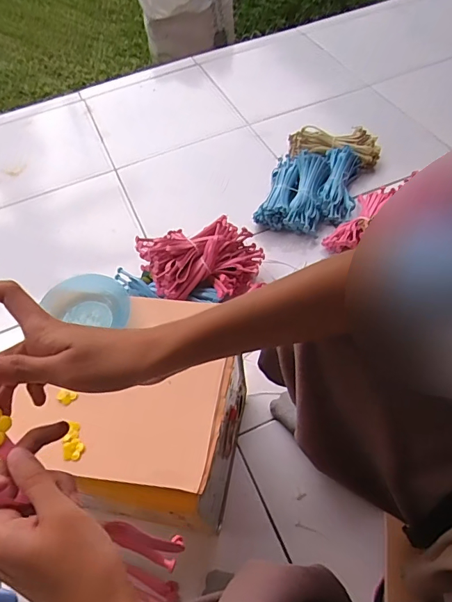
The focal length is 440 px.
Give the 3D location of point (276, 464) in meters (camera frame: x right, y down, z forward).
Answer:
(0.080, 0.260, 0.693)

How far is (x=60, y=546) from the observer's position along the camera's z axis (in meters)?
0.233

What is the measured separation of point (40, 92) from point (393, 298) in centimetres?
196.1

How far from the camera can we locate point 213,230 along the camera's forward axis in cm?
86.5

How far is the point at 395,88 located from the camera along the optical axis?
119.0 cm

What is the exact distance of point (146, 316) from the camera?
0.579 m

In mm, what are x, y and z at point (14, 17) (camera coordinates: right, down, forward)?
(-1073, -1440, 2219)

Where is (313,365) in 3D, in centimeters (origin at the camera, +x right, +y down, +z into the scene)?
(7.5, 5.5, 37.4)

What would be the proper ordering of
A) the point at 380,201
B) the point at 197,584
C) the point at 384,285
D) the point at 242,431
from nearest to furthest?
the point at 384,285
the point at 197,584
the point at 242,431
the point at 380,201

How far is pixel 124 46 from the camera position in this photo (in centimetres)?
202.3

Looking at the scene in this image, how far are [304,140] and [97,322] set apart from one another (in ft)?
2.344

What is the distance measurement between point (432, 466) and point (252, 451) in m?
0.356

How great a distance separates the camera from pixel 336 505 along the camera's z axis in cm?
65.5

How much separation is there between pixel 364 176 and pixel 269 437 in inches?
25.87

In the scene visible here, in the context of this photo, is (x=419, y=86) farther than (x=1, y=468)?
Yes

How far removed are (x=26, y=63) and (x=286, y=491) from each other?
82.49 inches

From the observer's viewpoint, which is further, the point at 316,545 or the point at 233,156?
the point at 233,156

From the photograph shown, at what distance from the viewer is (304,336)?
1.108ft

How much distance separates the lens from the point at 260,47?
1.354 meters

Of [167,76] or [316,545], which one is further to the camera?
[167,76]

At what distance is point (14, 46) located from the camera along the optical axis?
78.41 inches

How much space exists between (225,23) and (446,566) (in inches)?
70.38

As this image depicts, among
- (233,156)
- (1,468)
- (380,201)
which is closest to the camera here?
(1,468)
